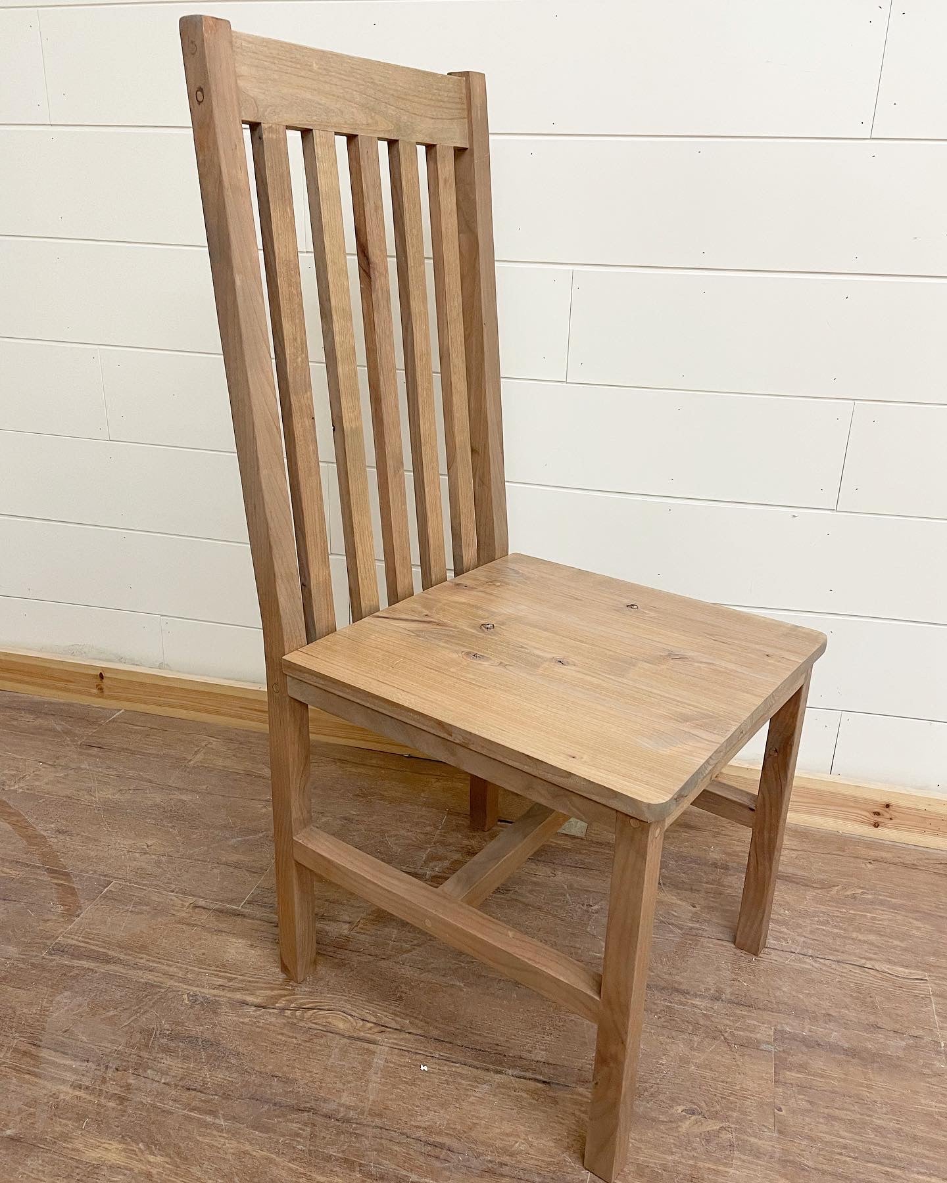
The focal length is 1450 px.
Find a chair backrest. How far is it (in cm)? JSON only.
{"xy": [242, 319], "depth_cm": 138.7}
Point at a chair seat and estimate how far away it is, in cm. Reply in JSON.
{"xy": [572, 678], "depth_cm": 143.7}
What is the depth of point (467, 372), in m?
1.708
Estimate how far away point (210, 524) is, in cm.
210.0
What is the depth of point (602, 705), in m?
1.391
